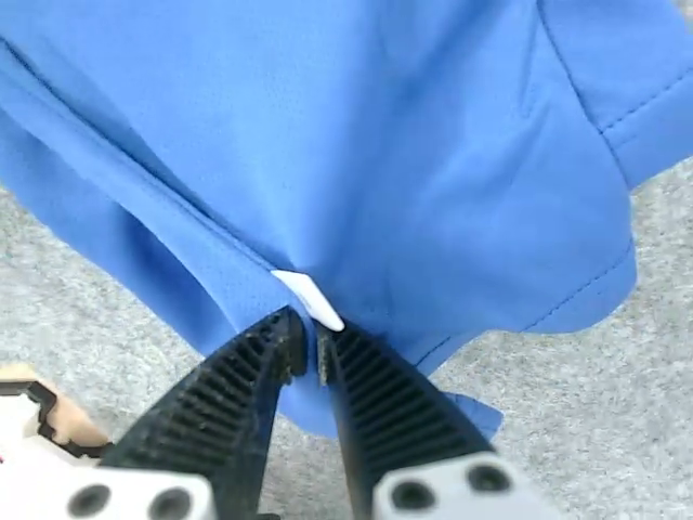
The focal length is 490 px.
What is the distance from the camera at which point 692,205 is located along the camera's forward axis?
0.525ft

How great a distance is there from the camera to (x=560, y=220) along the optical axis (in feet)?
0.504

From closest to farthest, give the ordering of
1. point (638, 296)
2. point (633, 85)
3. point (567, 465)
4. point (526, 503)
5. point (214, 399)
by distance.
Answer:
point (526, 503) < point (214, 399) < point (633, 85) < point (638, 296) < point (567, 465)

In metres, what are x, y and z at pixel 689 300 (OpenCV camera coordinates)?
(0.126, 0.017, 0.178)

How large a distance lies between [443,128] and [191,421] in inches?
4.09

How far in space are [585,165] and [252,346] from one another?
10.9 centimetres

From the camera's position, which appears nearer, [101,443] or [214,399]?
[214,399]

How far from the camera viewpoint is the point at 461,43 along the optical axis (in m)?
0.133

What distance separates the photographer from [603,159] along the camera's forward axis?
0.145 metres

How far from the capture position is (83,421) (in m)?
0.251

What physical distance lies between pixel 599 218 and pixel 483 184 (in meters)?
0.037

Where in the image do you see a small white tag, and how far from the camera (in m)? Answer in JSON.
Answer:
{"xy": [309, 298], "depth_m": 0.140}

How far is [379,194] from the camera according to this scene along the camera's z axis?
0.151 metres

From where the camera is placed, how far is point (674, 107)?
13.7 centimetres

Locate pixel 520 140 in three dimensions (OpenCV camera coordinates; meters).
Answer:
(0.052, -0.033, 0.144)

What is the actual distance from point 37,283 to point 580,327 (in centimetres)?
21.6

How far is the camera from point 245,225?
15.0 centimetres

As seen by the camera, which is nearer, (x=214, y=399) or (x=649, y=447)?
(x=214, y=399)
